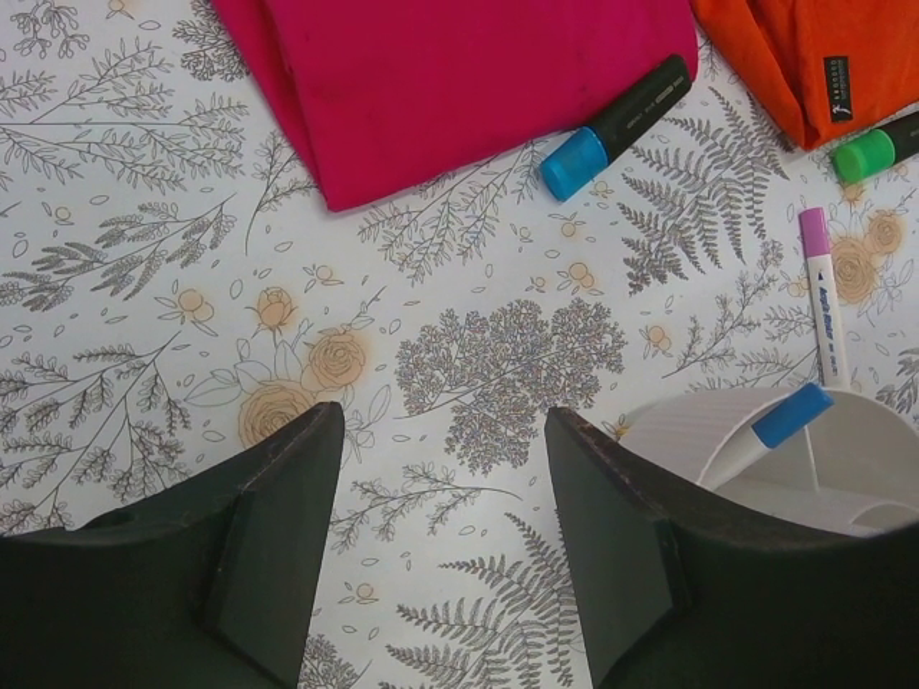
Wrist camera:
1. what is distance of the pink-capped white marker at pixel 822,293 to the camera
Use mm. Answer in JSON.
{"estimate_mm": 348}
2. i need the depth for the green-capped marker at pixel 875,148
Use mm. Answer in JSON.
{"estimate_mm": 354}
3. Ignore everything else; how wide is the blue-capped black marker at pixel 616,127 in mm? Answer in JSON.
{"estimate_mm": 24}
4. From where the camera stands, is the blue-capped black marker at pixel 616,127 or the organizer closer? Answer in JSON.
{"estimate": "organizer"}
